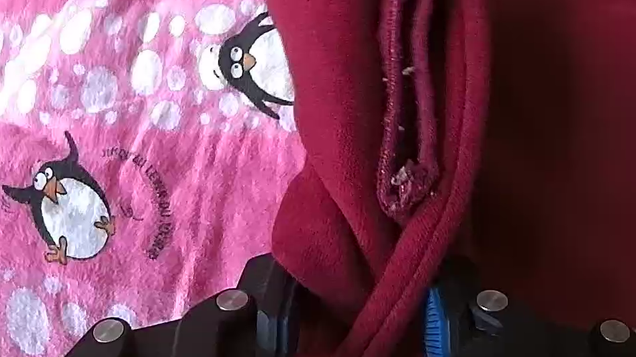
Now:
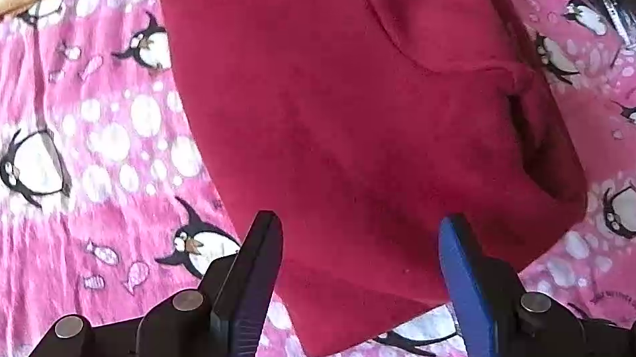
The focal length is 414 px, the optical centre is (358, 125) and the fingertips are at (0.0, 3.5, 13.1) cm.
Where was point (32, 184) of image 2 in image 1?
[271, 84]
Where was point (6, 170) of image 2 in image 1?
[231, 56]
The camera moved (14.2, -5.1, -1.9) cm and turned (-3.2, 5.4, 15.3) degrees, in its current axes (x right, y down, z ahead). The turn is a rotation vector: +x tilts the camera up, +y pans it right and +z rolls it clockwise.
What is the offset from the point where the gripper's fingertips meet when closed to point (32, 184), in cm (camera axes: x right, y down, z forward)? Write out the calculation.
Match in image 1: (271, 84)
Lens distortion: too large to triangulate
Depth ≈ 19.7 cm
Right of the camera ≈ -20.3 cm
Down from the camera ≈ 3.6 cm
From the fingertips = (right, down, depth) − fingertips = (-20.3, 3.6, 19.7) − (0.0, 3.5, 13.1) = (-20.3, 0.1, 6.6) cm
Is that point where the fingertips would close? no
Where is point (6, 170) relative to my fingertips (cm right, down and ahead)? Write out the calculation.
Match in image 1: (231, 56)
Lens distortion: too large to triangulate
Depth ≈ 19.2 cm
Right of the camera ≈ -22.5 cm
Down from the camera ≈ 2.8 cm
From the fingertips = (right, down, depth) − fingertips = (-22.5, 2.8, 19.2) − (0.0, 3.5, 13.1) = (-22.5, -0.7, 6.1) cm
Is that point where the fingertips would close? no
